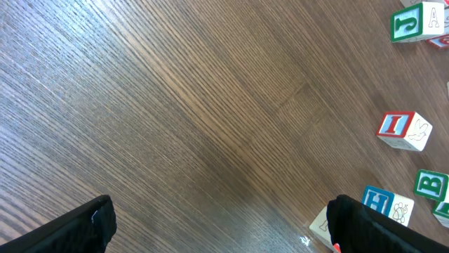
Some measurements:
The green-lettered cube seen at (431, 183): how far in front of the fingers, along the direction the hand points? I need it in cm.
12.9 centimeters
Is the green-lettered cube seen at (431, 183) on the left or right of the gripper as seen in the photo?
Right
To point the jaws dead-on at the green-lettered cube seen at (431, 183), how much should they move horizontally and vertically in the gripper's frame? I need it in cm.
23.1 centimeters right and 9.5 centimeters down
